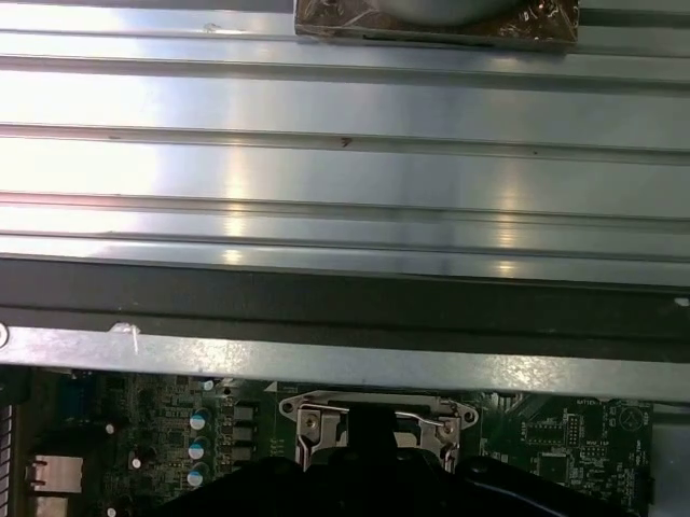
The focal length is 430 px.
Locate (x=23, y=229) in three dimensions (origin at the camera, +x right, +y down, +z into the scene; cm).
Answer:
(-18.1, -2.0, 23.9)

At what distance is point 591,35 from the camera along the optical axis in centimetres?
24.7

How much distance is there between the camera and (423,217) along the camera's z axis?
251 mm

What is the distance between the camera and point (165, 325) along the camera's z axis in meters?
0.073

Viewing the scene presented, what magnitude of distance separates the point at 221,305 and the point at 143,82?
0.721ft

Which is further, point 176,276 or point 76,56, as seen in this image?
point 76,56

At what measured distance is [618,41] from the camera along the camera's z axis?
24.6 centimetres

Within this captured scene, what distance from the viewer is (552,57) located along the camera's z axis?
0.247 metres

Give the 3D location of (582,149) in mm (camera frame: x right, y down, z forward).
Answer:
(142, -68, 250)

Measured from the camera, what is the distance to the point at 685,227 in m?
0.248

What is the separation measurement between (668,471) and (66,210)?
371 mm

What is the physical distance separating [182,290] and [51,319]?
0.024m

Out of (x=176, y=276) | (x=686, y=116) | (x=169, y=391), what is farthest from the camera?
(x=686, y=116)

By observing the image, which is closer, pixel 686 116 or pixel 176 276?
pixel 176 276

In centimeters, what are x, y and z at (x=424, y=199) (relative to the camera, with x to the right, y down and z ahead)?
(4.7, -3.8, 25.0)

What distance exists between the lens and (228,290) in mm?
73

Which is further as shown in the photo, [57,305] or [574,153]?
[574,153]

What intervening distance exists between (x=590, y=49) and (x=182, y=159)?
9.69 inches

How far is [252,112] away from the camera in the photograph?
0.241 meters

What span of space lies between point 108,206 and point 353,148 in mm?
146

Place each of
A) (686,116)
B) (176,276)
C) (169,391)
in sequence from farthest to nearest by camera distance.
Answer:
(686,116) > (169,391) > (176,276)

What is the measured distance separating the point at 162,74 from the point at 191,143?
4.1 centimetres

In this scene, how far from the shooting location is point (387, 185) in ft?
0.822
